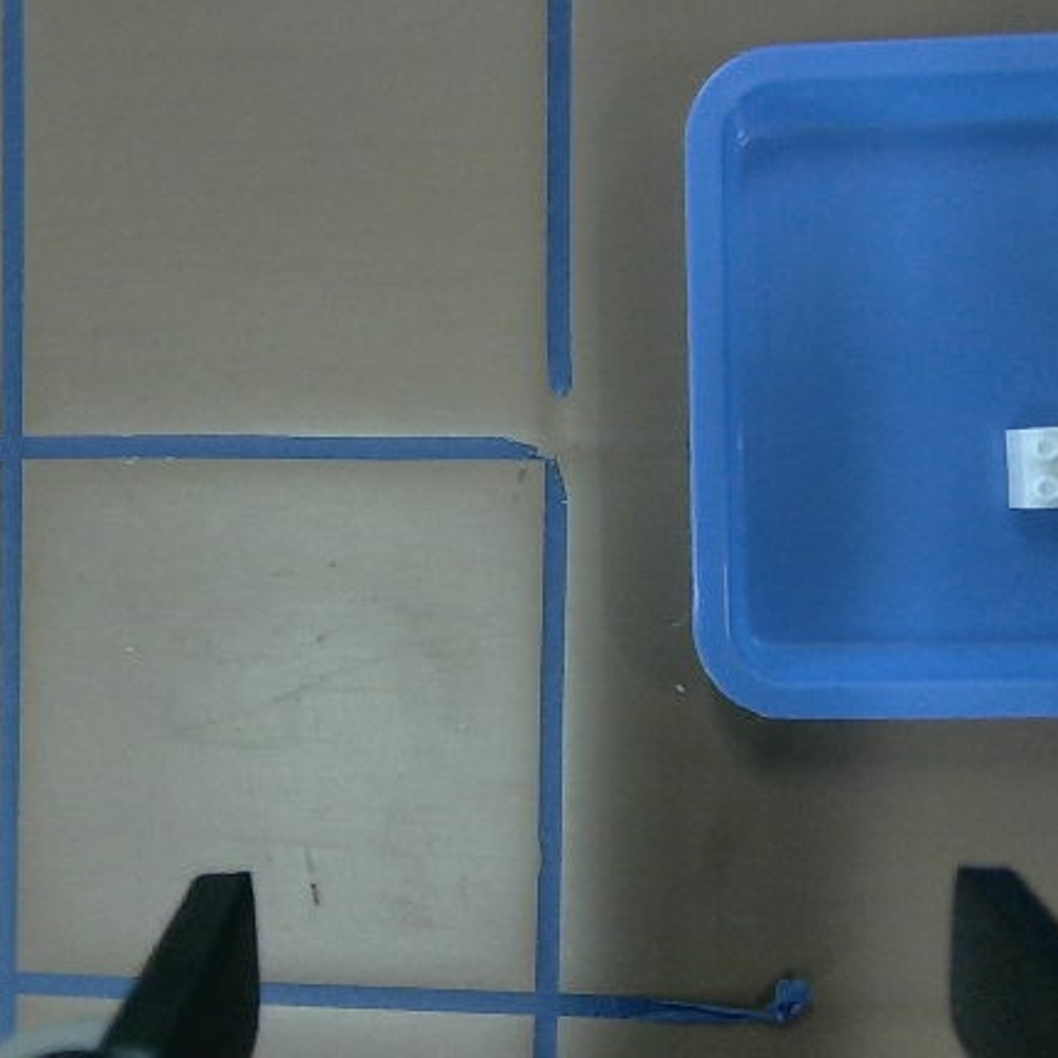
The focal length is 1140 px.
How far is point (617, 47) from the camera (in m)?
0.485
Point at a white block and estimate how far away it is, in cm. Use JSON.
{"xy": [1051, 462], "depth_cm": 45.7}
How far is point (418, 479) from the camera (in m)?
0.495
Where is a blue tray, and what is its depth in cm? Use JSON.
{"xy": [953, 234], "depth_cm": 47.6}
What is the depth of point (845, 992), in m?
0.488
